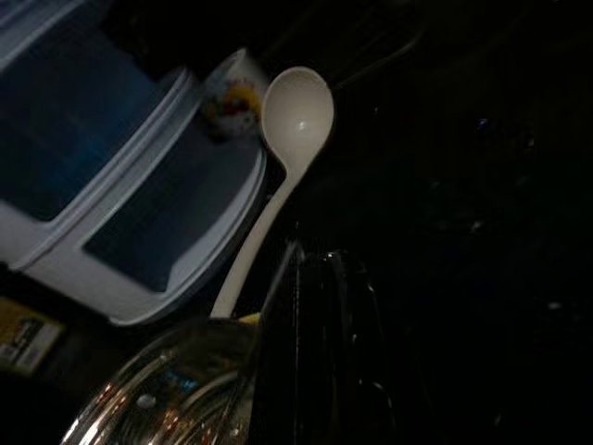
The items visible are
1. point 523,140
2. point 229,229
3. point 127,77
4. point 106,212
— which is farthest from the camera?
point 127,77

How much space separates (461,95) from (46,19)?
10.83 inches

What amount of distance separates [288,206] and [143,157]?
0.380 ft

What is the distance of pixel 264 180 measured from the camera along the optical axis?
1.151 feet

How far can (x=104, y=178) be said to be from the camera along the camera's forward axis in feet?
0.867

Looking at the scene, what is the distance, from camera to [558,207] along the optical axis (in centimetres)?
17.2

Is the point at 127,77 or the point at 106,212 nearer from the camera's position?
the point at 106,212

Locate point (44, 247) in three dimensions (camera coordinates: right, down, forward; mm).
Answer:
(-178, 19, 265)

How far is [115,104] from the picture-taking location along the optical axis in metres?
0.399

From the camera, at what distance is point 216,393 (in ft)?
0.629

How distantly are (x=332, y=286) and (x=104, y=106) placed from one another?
397 millimetres

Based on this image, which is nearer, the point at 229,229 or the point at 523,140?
the point at 523,140

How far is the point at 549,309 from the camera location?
14.9 centimetres

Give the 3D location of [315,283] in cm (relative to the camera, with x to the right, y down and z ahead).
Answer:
(0.4, 1.4, 8.4)

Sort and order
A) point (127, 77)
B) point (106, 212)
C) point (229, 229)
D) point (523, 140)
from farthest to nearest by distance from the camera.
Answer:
point (127, 77)
point (229, 229)
point (106, 212)
point (523, 140)

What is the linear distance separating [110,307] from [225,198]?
0.136 metres

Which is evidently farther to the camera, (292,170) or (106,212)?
(292,170)

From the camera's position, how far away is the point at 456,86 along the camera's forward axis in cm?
27.4

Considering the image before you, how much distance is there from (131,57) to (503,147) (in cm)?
37.4

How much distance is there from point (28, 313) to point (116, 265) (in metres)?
0.242

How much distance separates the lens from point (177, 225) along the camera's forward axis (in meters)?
0.379

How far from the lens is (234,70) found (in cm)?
39.2

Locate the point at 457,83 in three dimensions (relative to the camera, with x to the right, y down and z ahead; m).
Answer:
(0.117, -0.100, 0.276)
